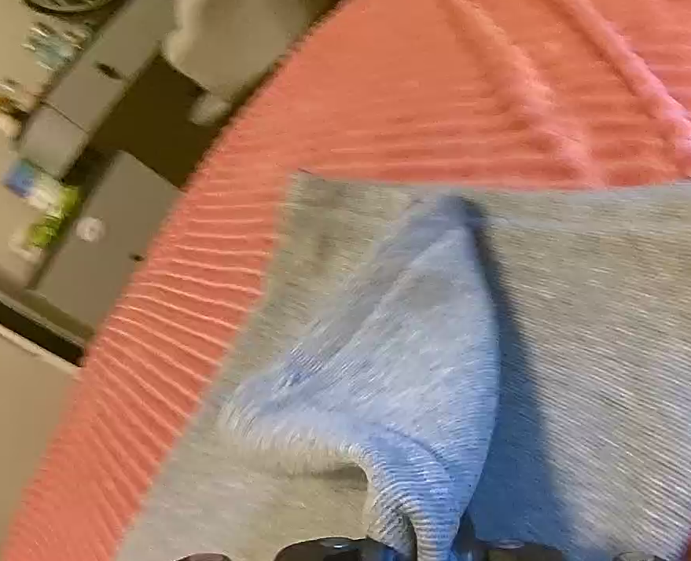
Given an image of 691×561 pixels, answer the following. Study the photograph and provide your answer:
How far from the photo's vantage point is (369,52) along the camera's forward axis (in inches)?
17.26

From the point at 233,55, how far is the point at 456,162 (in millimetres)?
1096

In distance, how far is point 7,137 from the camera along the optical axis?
1.470 m

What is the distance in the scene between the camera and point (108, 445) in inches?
15.78

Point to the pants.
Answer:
[608, 334]

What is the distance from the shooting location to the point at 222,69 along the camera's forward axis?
1.251 meters

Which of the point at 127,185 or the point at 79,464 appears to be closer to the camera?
the point at 79,464

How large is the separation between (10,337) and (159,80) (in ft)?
2.429

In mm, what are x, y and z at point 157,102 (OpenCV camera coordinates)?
(-470, -453, 1378)

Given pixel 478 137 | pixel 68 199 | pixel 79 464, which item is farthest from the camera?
pixel 68 199

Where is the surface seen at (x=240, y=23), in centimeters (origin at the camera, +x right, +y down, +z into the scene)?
(-23.6, -56.2, 118.8)

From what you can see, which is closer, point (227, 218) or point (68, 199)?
point (227, 218)

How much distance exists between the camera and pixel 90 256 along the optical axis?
130.7 centimetres

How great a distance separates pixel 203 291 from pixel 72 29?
141.8cm

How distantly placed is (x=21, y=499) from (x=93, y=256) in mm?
975

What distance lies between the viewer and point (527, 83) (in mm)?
274

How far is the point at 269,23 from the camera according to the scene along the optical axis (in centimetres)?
121.3

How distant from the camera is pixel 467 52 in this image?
331 millimetres
